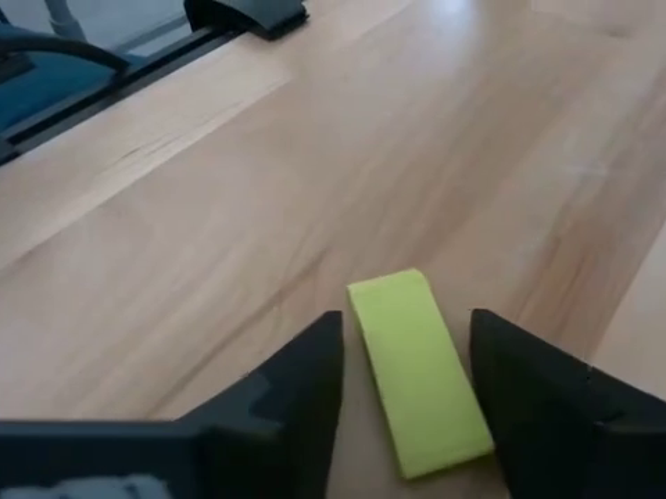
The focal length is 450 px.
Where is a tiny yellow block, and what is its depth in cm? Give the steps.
Location: (416, 368)
Edges: (392, 273), (449, 467)
Span in the image = √((449 - 392)² + (467 - 273)²) = 202 px
Actual span ≈ 4.2 cm
Depth = focal length · actual span / span in the image = 450 · 4.2 / 202 = 9.4 cm
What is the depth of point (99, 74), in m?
0.161
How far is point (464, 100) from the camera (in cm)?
14.4
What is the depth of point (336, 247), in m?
0.111
